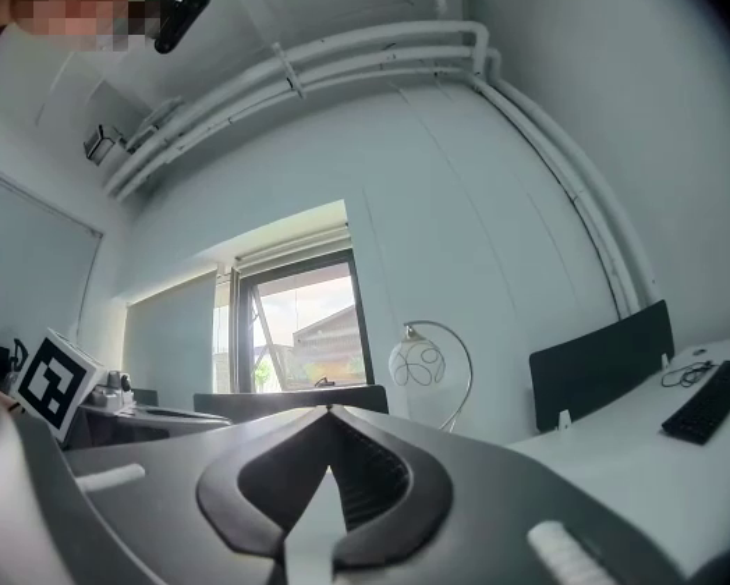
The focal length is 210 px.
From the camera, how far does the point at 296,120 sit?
120.5 centimetres

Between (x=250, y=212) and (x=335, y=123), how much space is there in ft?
2.540

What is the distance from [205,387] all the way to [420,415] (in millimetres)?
1075

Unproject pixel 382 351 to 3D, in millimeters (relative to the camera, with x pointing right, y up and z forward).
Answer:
(59, -193, 674)

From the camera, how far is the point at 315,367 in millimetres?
999

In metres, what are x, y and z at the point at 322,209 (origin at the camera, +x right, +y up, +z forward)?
(-0.185, 0.375, 0.902)

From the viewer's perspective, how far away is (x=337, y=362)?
38.98 inches

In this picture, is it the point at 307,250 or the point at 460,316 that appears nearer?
the point at 460,316

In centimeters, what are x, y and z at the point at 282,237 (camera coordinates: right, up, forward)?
(-42.5, 29.1, 102.3)

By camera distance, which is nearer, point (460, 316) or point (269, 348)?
point (460, 316)

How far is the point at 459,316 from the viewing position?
0.685 meters

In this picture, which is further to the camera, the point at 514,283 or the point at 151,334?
the point at 151,334

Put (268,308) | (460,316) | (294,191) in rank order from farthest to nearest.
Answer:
(268,308)
(294,191)
(460,316)

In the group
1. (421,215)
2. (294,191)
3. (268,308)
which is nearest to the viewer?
(421,215)

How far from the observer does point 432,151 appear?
3.015 feet

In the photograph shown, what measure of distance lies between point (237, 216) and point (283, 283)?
1.493ft

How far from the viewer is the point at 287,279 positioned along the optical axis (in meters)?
1.172

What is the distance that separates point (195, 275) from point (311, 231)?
82.2cm

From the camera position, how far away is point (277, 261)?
3.503 feet

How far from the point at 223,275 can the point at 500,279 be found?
1381 mm

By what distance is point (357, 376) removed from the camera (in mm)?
958

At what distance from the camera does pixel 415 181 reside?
2.864ft

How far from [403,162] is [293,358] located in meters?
1.123
